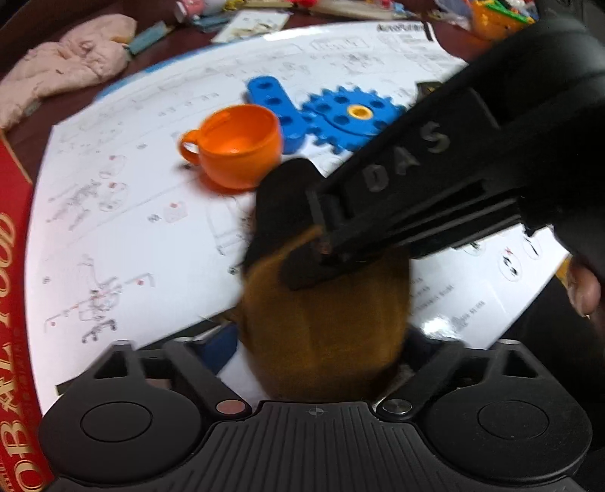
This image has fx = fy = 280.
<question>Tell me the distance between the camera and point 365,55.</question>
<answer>37.8 centimeters.</answer>
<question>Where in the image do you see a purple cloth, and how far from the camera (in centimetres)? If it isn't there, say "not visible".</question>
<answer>not visible</answer>
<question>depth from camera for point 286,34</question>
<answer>39.9 centimeters.</answer>
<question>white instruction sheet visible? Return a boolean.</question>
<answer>True</answer>
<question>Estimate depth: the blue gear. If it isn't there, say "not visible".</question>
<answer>26.0 centimeters.</answer>
